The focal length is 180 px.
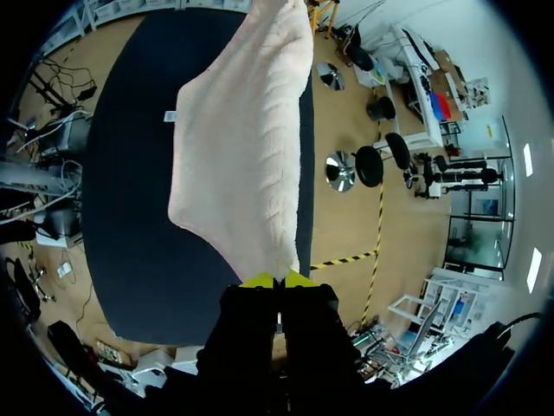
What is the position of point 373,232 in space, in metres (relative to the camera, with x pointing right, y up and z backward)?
(0.913, -0.270, -1.631)

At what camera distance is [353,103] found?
4.882ft

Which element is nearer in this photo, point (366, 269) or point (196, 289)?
point (196, 289)

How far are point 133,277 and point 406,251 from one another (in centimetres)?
261.2

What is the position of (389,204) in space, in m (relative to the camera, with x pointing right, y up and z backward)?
(1.180, 0.014, -1.733)

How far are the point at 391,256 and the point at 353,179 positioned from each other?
1.094 m

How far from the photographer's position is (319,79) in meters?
1.336

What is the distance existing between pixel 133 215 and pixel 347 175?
145.3 cm

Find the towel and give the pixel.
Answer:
[243, 146]

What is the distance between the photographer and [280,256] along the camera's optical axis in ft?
0.347

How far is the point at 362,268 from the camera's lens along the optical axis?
1590 mm

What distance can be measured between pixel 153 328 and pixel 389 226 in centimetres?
209.0

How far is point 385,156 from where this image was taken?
1692mm

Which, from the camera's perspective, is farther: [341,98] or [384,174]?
[384,174]

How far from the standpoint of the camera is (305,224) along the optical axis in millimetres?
520

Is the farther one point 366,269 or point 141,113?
point 366,269

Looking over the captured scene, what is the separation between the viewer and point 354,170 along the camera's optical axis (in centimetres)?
145.1

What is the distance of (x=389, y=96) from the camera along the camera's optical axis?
1.491 metres
